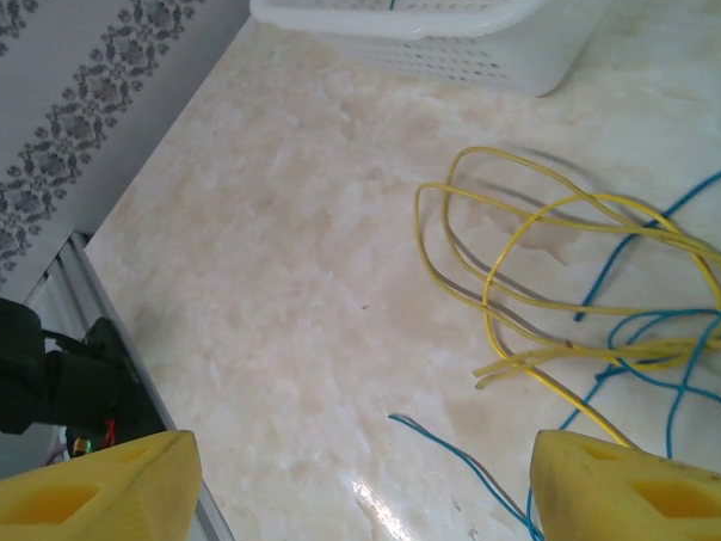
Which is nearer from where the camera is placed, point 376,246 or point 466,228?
point 466,228

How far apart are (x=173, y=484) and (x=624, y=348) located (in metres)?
0.21

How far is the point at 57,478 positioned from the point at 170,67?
0.67 meters

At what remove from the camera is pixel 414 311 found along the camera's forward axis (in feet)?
0.99

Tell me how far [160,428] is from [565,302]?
329mm

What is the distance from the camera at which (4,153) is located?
0.57m

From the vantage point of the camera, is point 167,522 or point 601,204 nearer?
point 167,522

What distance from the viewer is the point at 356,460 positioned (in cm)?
28.2

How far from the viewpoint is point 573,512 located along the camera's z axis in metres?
0.08

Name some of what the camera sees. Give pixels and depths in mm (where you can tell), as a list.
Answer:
- blue cable (451, 450)
- tabletop (291, 259): 383 mm
- yellow cable (518, 364)

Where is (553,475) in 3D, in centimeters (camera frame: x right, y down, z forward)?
(3.5, 3.7, 8.4)

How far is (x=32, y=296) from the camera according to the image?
2.106 feet

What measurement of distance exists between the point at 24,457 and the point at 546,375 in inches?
21.68

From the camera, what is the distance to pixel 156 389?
1.362ft

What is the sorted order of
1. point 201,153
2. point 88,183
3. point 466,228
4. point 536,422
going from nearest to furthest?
point 536,422, point 466,228, point 201,153, point 88,183

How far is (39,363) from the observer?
1.182ft

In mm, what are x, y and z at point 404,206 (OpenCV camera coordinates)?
(32, -46, 340)

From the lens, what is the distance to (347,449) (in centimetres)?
28.8
